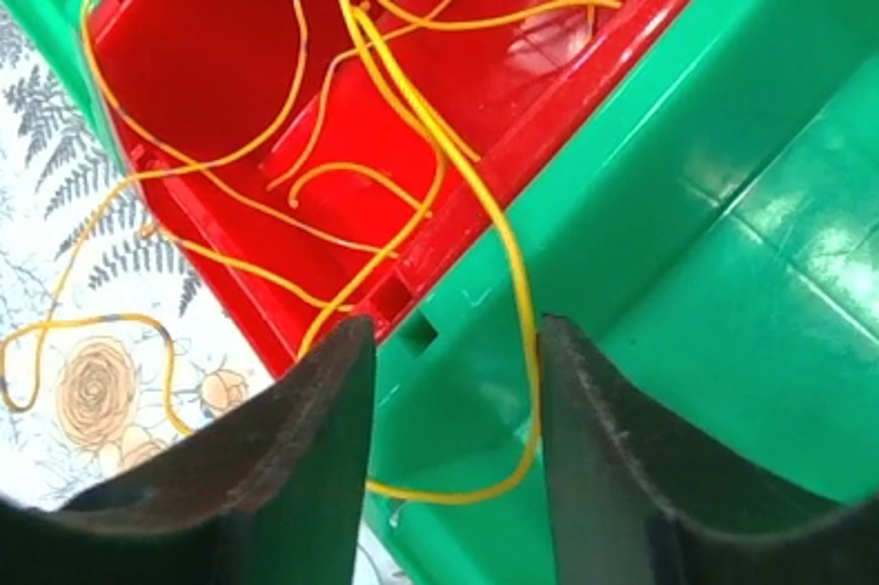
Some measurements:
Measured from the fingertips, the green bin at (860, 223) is 11.0 centimeters away.
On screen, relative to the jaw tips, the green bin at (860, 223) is higher.
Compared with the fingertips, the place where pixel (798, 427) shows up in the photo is lower.
